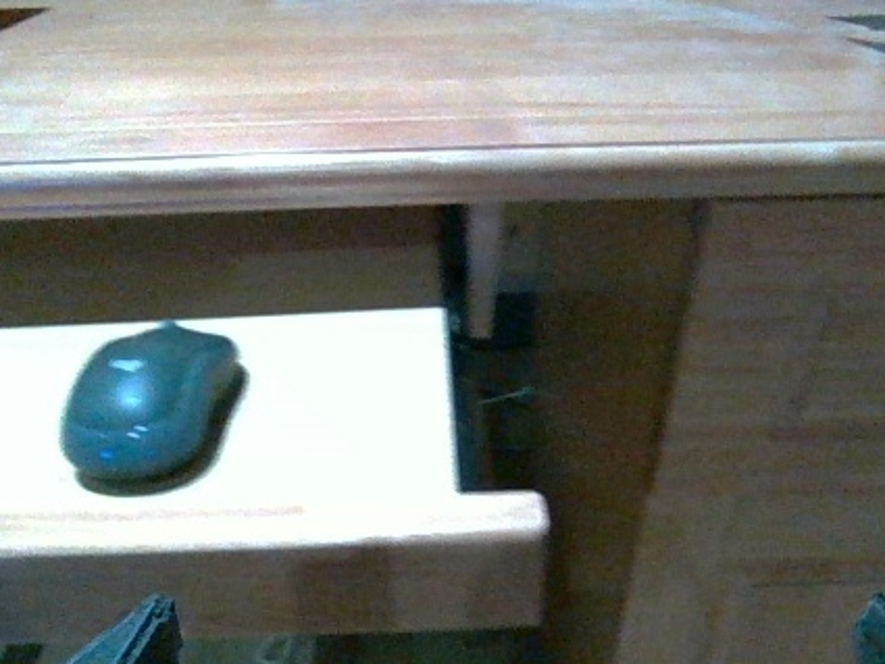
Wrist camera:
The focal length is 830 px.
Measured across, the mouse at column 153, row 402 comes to 2 inches.
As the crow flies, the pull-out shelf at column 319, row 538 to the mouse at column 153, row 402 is 4 inches.
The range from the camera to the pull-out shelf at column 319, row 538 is 10 inches.
